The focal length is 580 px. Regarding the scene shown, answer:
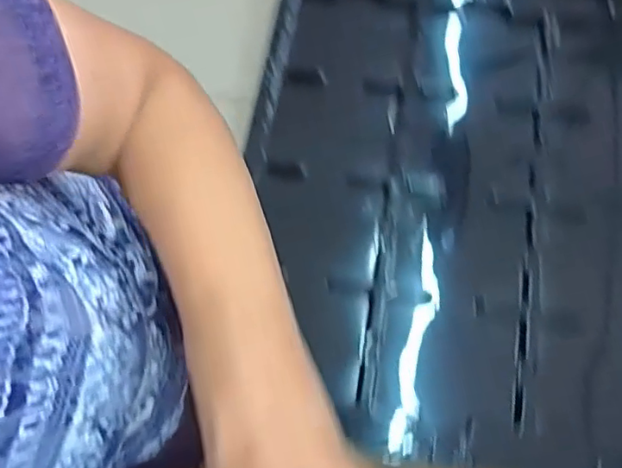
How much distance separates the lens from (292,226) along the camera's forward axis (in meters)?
0.429

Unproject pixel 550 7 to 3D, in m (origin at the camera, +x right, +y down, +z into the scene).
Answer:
(0.198, -0.186, 0.470)

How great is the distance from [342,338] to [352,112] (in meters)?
0.173

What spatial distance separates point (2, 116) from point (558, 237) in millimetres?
358

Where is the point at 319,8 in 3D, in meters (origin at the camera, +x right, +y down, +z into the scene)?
(0.008, -0.184, 0.475)

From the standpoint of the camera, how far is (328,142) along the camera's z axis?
443mm

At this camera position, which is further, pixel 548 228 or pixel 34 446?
pixel 548 228

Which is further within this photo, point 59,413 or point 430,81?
point 430,81

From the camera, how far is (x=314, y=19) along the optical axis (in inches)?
18.58

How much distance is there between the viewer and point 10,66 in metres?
0.211

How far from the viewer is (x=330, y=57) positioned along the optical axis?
18.21 inches

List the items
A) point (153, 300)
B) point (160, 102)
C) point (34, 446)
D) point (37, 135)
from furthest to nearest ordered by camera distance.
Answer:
point (153, 300) > point (160, 102) > point (34, 446) > point (37, 135)

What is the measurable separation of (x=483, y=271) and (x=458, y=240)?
1.13 inches

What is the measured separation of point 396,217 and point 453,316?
0.083m

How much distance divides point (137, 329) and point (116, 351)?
0.070 feet

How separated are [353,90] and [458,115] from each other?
0.084 metres

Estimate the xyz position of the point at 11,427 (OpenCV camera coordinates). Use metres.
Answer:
(-0.117, 0.076, 0.232)

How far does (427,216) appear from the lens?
0.426 metres

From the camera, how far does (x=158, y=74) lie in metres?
0.312

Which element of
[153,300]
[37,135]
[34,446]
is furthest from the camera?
[153,300]

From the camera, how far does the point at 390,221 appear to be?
425 millimetres

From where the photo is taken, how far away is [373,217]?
42.6cm

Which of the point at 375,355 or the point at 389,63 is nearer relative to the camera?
the point at 375,355
